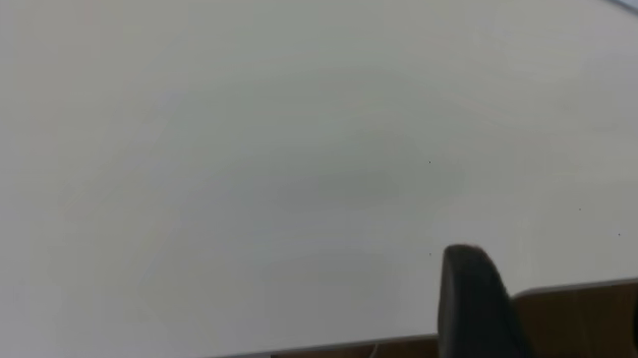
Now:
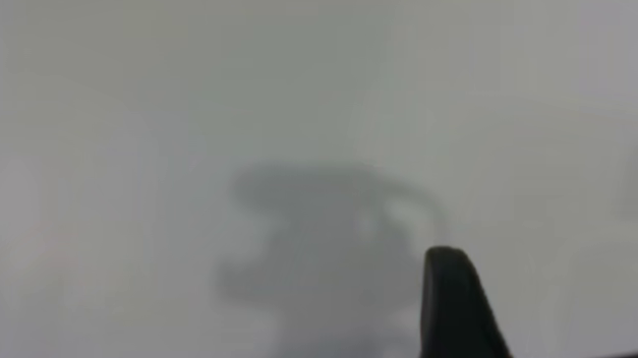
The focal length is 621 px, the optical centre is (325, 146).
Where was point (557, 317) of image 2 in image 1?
[528, 250]
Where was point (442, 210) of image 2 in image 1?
[425, 157]
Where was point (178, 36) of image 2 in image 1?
[219, 24]
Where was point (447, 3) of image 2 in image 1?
[432, 9]
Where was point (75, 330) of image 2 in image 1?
[94, 240]
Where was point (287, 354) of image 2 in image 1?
[280, 271]
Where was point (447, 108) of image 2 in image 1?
[431, 81]
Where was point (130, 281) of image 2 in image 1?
[150, 202]
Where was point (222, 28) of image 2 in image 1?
[254, 21]
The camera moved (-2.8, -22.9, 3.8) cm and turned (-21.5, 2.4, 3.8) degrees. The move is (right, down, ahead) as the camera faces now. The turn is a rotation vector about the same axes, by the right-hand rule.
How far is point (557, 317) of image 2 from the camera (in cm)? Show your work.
Same point in image 1: (528, 250)
Lens distortion: small
With the camera's turn undone = (528, 250) rotated by (21.5, -2.4, -3.8) degrees = (500, 1)
Shift in y = 1 − 317 = -316 px
Pixels from centre = 1 − 146 = -145 px
Depth = (focal length × move down − pixels from centre × move ahead) / shift = (621 × (-22.9) − (-145) × 3.8) / (-316) = (-14220.9 − (-551)) / (-316) = -13669.9 / (-316) = 43.3 cm
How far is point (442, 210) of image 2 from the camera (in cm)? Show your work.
Same point in image 1: (425, 157)
Lens distortion: small
With the camera's turn undone = (425, 157) rotated by (21.5, -2.4, -3.8) degrees = (397, -92)
Shift in y = -92 − 210 = -302 px
Pixels from centre = -92 − 146 = -238 px
Depth = (focal length × move down − pixels from centre × move ahead) / shift = (621 × (-22.9) − (-238) × 3.8) / (-302) = (-14220.9 − (-904.4)) / (-302) = -13316.5 / (-302) = 44.1 cm
